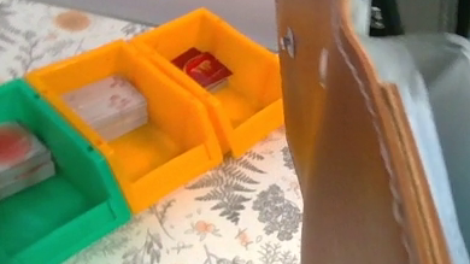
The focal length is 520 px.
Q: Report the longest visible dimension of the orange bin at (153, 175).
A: 18.3 centimeters
